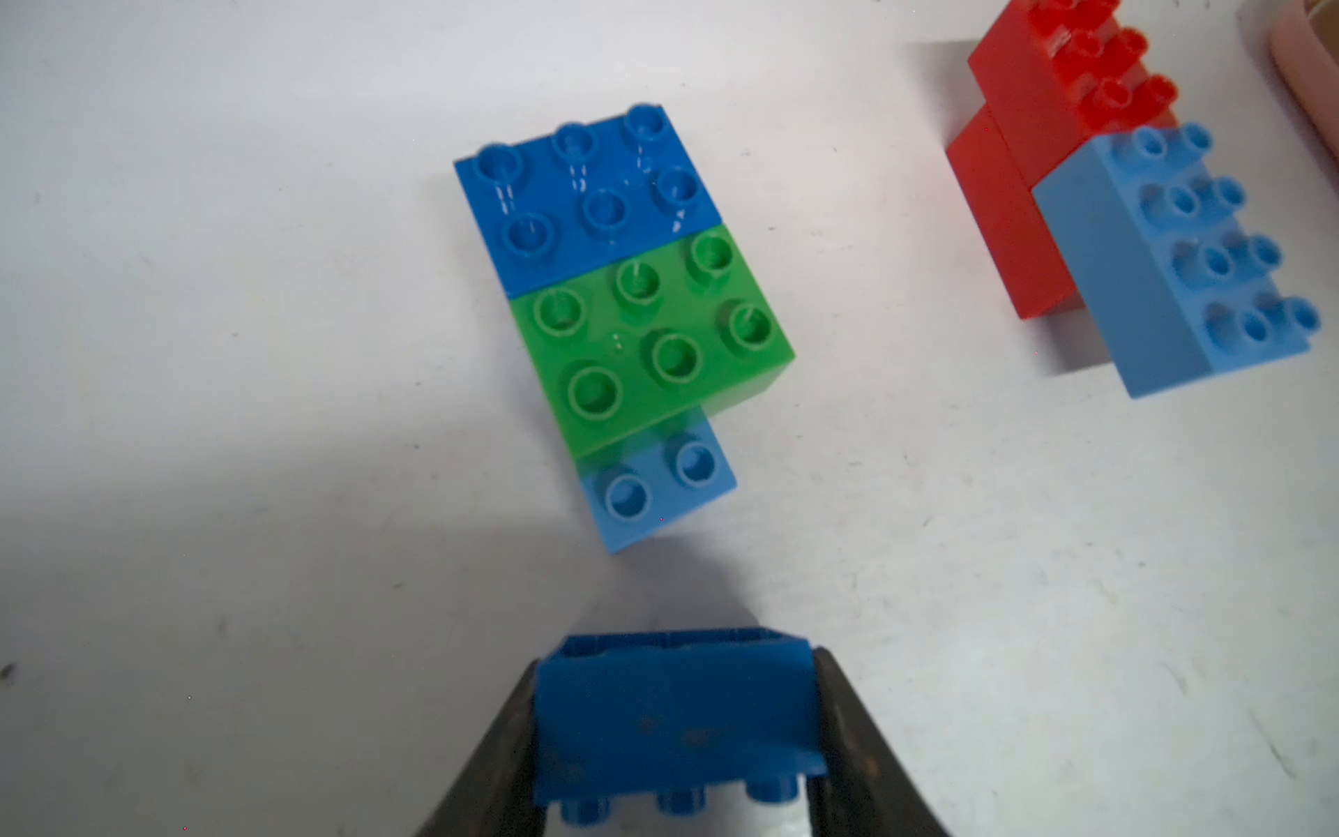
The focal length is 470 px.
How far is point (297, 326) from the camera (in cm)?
11.7
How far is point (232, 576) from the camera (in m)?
0.10
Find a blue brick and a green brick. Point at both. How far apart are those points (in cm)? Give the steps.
Blue brick: pixel (588, 196), depth ~ 9.2 cm
Green brick: pixel (653, 338), depth ~ 8.9 cm
Difference across the image ~ 3.0 cm
Depth difference = 9.2 - 8.9 = 0.3 cm
Straight-line distance = sqrt(difference across the image**2 + depth difference**2) = sqrt(3.0**2 + 0.3**2) = 3.0 cm
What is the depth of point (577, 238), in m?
0.09
